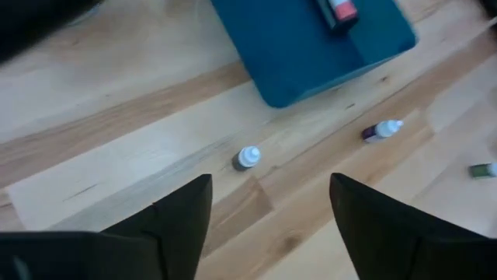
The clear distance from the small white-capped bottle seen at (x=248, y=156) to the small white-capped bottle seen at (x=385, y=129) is 15.3 cm.
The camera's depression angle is 67°.
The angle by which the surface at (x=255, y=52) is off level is 85°.
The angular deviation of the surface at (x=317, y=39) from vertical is 89°.
